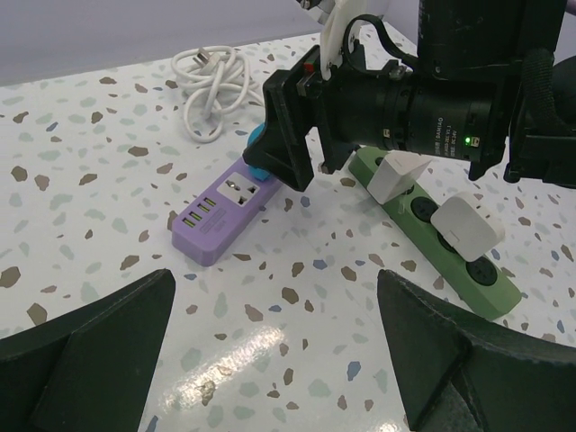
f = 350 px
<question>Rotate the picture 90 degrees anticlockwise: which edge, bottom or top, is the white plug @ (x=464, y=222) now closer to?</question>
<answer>Top.</answer>
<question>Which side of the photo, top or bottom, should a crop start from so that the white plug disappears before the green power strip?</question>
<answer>Top.</answer>
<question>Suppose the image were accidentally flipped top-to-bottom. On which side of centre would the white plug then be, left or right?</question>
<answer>Right.</answer>
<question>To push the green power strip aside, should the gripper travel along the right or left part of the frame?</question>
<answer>Right.</answer>
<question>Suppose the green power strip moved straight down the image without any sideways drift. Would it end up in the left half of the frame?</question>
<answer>No.</answer>
